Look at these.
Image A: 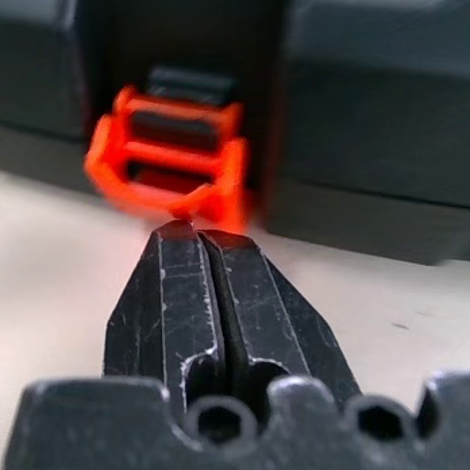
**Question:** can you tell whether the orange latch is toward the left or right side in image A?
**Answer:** left

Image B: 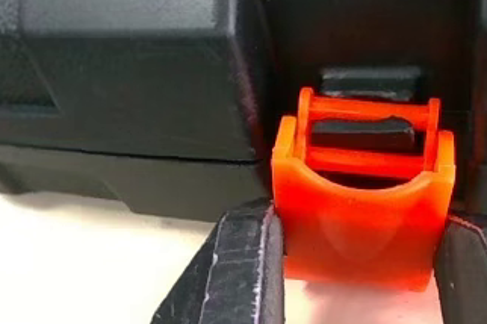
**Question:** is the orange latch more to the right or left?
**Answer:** right

